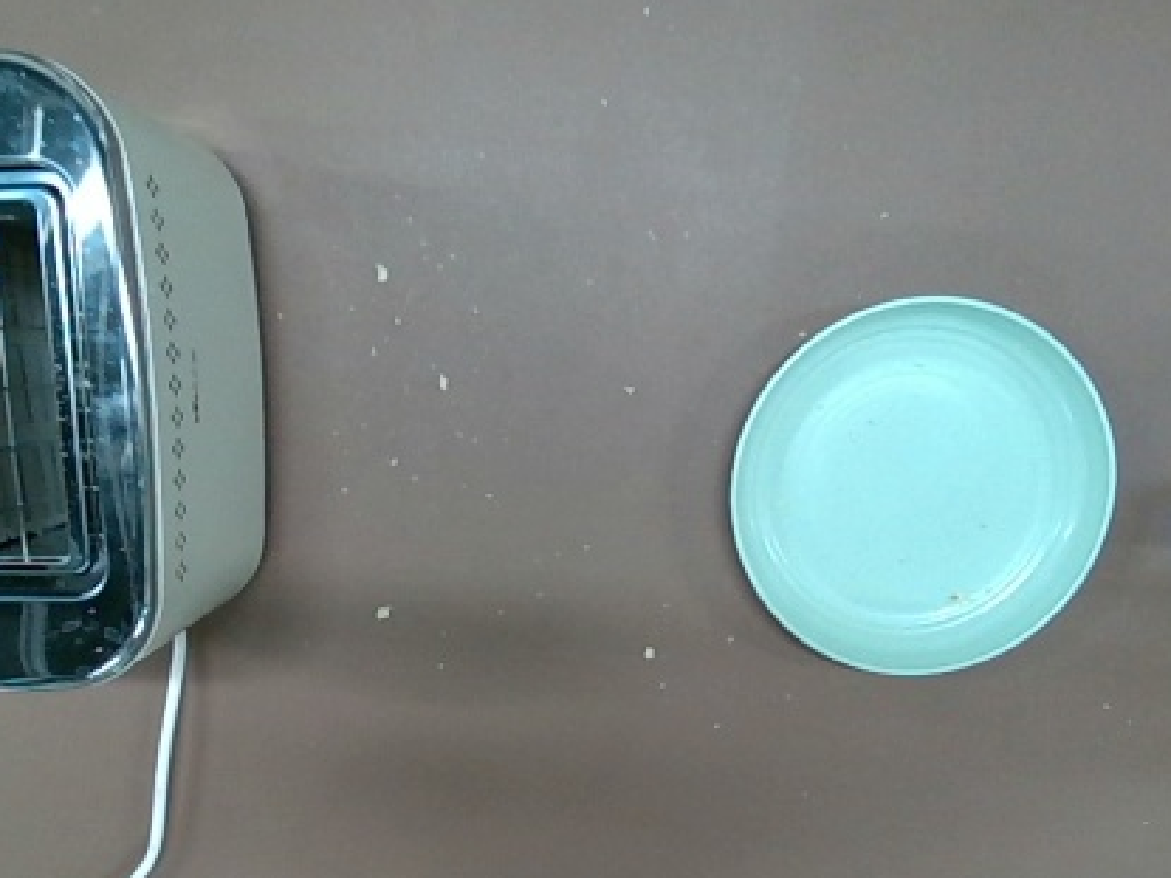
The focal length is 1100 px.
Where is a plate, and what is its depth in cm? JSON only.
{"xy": [924, 461], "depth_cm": 58.2}
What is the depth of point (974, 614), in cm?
59.5
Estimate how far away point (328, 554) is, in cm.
61.6
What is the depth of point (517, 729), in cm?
63.3
